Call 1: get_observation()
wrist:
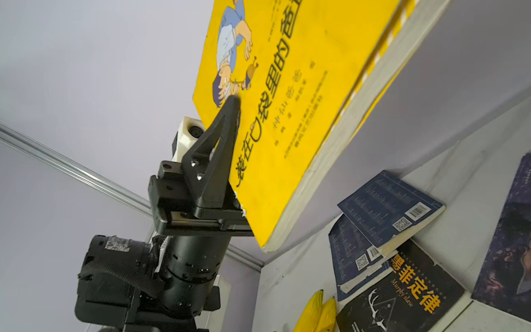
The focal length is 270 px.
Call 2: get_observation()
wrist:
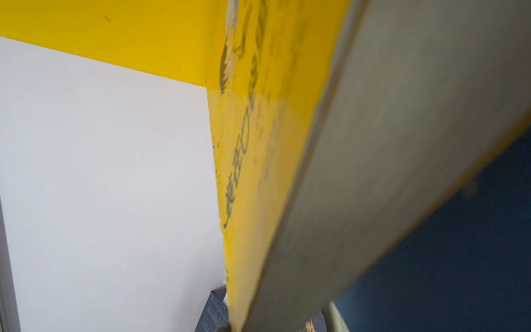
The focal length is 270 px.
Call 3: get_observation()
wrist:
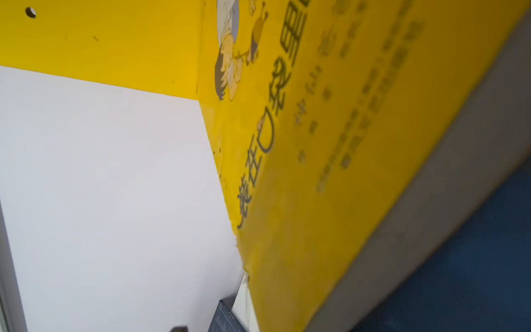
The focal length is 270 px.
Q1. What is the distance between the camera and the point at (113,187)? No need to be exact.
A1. The depth at the point at (113,187) is 14in.

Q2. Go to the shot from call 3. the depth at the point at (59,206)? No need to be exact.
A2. In camera coordinates, the point at (59,206) has a depth of 14in.

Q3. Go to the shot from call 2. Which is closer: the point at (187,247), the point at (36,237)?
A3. In the comparison between the point at (187,247) and the point at (36,237), the closer to the camera is the point at (36,237).

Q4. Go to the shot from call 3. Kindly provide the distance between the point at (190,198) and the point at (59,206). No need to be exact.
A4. Taking depth into account, the point at (190,198) and the point at (59,206) are 7in apart.

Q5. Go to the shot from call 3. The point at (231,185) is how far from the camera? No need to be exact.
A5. Relative to the camera, the point at (231,185) sits at a depth of 5in.

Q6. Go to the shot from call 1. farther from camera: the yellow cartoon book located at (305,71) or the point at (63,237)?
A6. Of the yellow cartoon book located at (305,71) and the point at (63,237), the camera is farther from the point at (63,237).

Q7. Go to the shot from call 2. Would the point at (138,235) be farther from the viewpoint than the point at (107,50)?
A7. Yes

